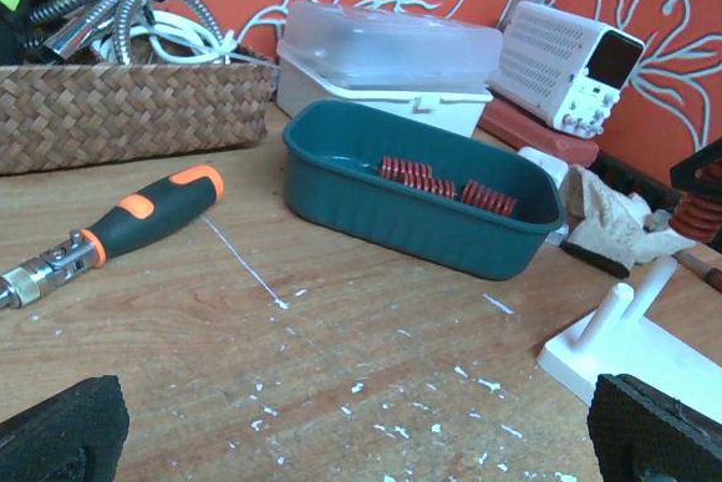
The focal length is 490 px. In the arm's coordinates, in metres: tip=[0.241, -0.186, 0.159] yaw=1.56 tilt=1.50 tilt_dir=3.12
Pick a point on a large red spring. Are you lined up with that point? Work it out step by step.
Large red spring: pixel (697, 219)
Going straight down, the gripper lands: below the picture
Offset right in the picture ≈ 0.232 m
Offset up in the picture ≈ 0.213 m
Picture right, in the arm's axes = (cos(yaw), sin(yaw)) = (cos(1.56), sin(1.56)) = (0.011, 1.000)
Picture up, in the arm's axes = (-sin(yaw), cos(yaw)) = (-1.000, 0.011)
Move = offset right · picture right + offset up · picture up = 0.232 · (0.011, 1.000) + 0.213 · (-1.000, 0.011) = (-0.210, 0.234) m
New position = tip + move = (0.241, -0.186) + (-0.210, 0.234) = (0.031, 0.048) m
Distance to move = √((-0.210)² + 0.234²) = 0.314 m
Lined up (within 0.02 m)? 0.314 ≥ 0.02, so no
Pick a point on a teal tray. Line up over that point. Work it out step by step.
Teal tray: pixel (337, 141)
Going straight down, the gripper lands: below the picture
Offset right in the picture ≈ 0.000 m
Offset up in the picture ≈ 0.426 m
Picture right, in the arm's axes = (cos(yaw), sin(yaw)) = (cos(1.56), sin(1.56)) = (0.011, 1.000)
Picture up, in the arm's axes = (-sin(yaw), cos(yaw)) = (-1.000, 0.011)
Move = offset right · picture right + offset up · picture up = 0.000 · (0.011, 1.000) + 0.426 · (-1.000, 0.011) = (-0.426, 0.005) m
New position = tip + move = (0.241, -0.186) + (-0.426, 0.005) = (-0.185, -0.181) m
Distance to move = √((-0.426)² + 0.005²) = 0.426 m
Lined up already (within 0.02 m)? 0.426 ≥ 0.02, so no
